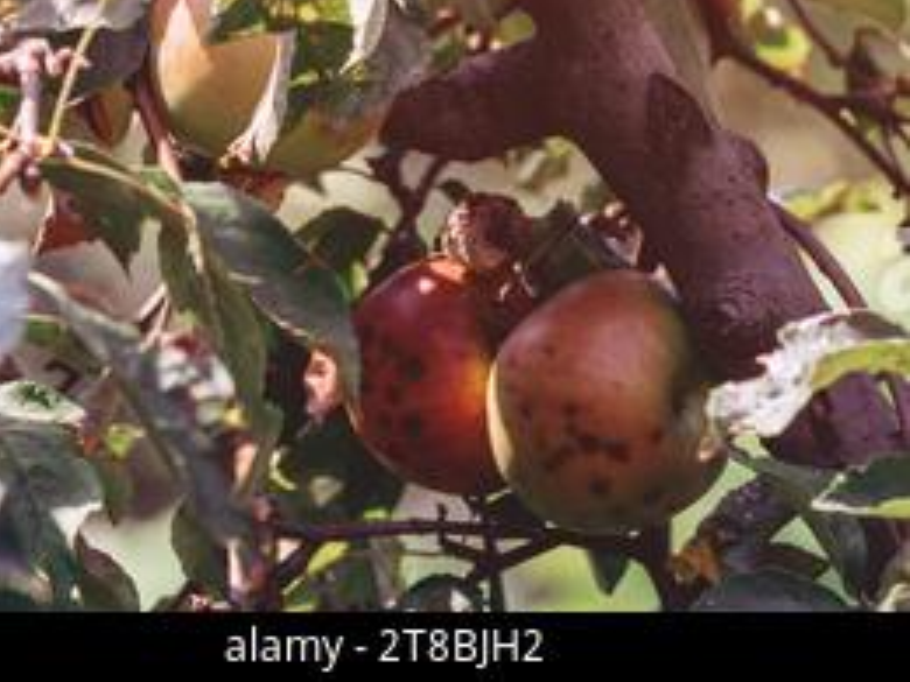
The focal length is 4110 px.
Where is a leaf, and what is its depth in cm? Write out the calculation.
Pixel: (159, 414)
Edge pixels: (43, 278), (246, 540)
Size in the image = sqrt((246 - 43)^2 + (540 - 278)^2) = 331 px
Physical size ≈ 7.5 cm
Distance = focal length * physical size / size in the image = 4110 * 7.5 / 331 = 93.1 cm
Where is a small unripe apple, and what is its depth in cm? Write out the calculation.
Pixel: (603, 407)
Edge pixels: (596, 274), (607, 533)
Size in the image = sqrt((607 - 596)^2 + (533 - 274)^2) = 259 px
Physical size ≈ 7.5 cm
Distance = focal length * physical size / size in the image = 4110 * 7.5 / 259 = 119.0 cm
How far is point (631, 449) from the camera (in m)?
1.177
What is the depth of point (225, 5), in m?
1.053
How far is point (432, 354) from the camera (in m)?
1.216
